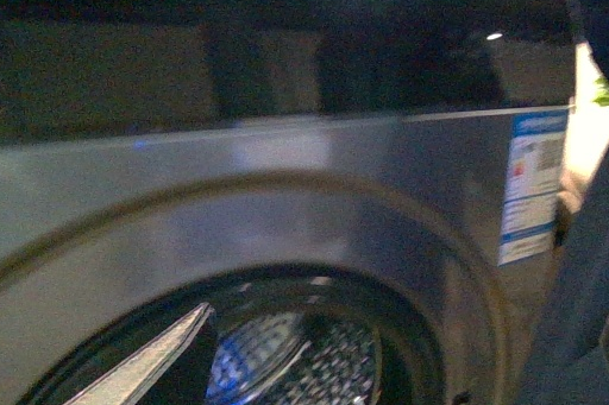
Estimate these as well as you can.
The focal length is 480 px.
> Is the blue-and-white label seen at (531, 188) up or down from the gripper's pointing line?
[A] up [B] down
B
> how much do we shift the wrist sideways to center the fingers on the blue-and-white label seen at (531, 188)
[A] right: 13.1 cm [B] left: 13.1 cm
A
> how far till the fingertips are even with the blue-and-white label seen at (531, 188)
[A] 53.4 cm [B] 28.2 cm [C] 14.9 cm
B
